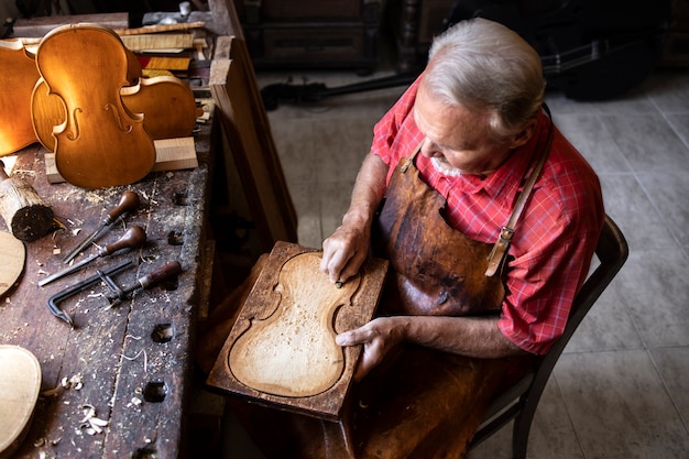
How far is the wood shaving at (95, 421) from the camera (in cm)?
111.2
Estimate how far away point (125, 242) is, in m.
1.397
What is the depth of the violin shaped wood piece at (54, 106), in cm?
153.5
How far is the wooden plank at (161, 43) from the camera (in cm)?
196.0
